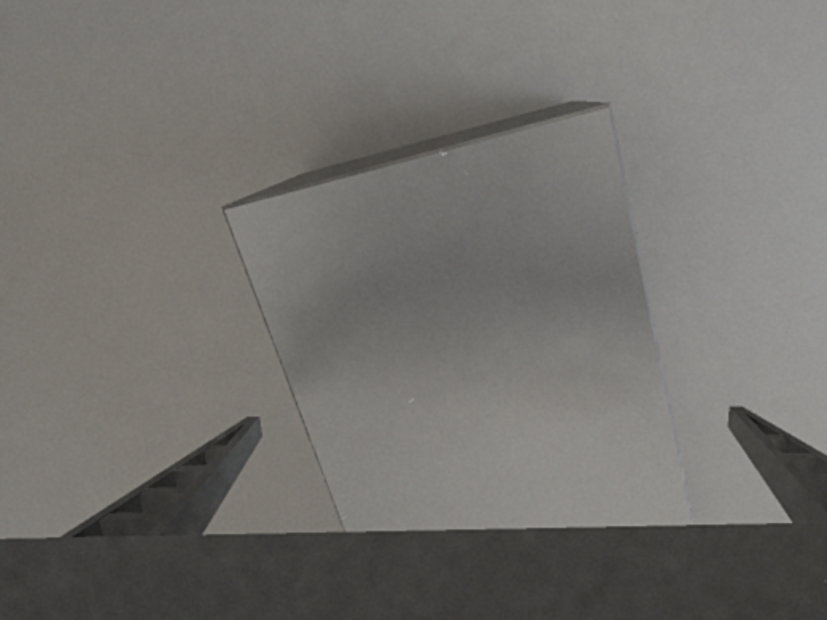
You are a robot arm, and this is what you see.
In the plane normal to the approach direction, the tool must move to align with point (745,34) by 72 mm right and 85 mm up.
In the plane normal to the approach direction, the tool must move to align with the box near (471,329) by 5 mm left and 17 mm up.
In the plane normal to the approach direction, the tool must move to align with point (706,231) by 67 mm right and 27 mm up.
The remaining forward travel before the fingers are even with the box is 11 mm.
The gripper's remaining advance to be level with point (706,231) is 76 mm.
Measured from the camera, point (745,34) is 189 mm away.
